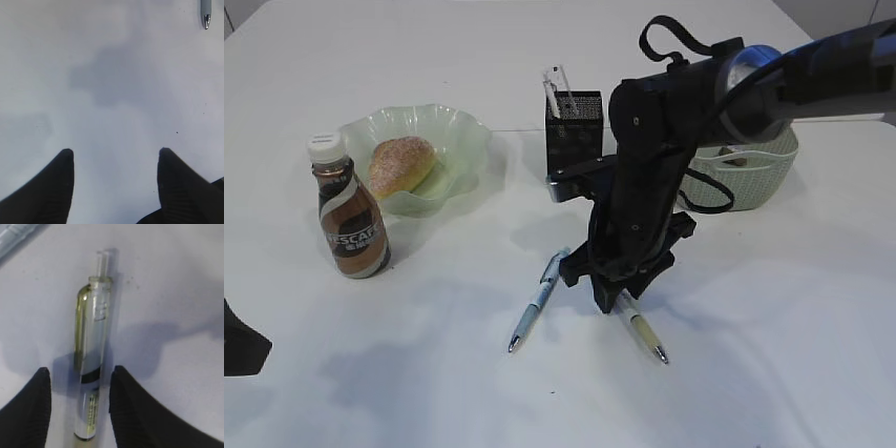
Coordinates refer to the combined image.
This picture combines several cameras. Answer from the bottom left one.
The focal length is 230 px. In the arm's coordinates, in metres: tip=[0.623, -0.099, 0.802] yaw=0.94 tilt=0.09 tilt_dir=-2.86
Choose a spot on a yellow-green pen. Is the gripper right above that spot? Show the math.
Yellow-green pen: at (91, 361)
Going straight down, the gripper lands at: (78, 373)
Gap right in the image ≈ 0.007 m
Gap up in the image ≈ 0.010 m
Image right, in the arm's axes = (cos(yaw), sin(yaw)) = (cos(0.94), sin(0.94)) = (0.590, 0.808)
Image up, in the arm's axes = (-sin(yaw), cos(yaw)) = (-0.808, 0.590)
Move = gap right × image right + gap up × image up = 0.007 × (0.590, 0.808) + 0.010 × (-0.808, 0.590) = (-0.004, 0.012) m
Target = tip + move = (0.623, -0.099) + (-0.004, 0.012) = (0.619, -0.087) m
Distance to move = √((-0.004)² + 0.012²) = 0.013 m
Lined up (within 0.02 m)? 0.013 < 0.02, so yes
